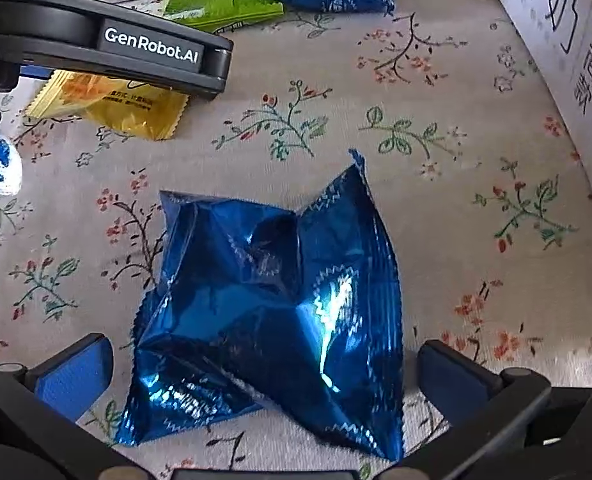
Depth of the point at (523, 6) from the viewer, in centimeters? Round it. 19 cm
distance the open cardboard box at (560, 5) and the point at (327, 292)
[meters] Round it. 0.15 m
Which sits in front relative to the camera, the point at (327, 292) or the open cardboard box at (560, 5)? the point at (327, 292)
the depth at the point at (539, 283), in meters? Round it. 0.16 m
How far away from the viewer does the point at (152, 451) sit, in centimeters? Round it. 15 cm
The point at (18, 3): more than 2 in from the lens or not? yes
